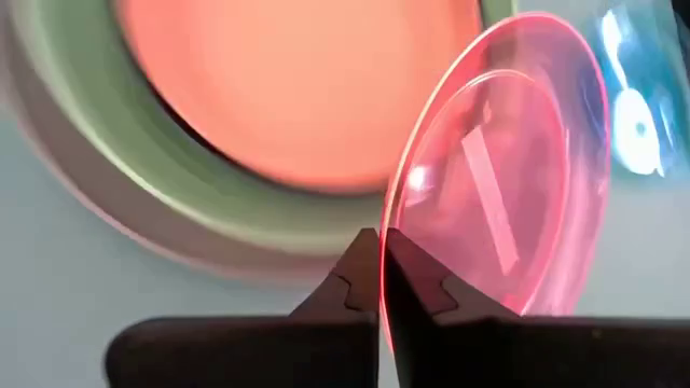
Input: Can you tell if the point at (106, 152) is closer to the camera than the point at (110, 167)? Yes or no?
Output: Yes
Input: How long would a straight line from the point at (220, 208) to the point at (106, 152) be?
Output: Around 1.8 in
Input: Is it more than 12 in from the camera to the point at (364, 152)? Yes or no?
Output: No
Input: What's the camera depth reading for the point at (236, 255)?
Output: Around 6.7 in
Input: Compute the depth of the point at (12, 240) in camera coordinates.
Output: Around 6.1 in
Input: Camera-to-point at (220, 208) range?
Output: Around 5.7 in
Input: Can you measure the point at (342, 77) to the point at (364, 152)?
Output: Around 1.7 in
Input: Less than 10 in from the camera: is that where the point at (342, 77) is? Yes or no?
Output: Yes
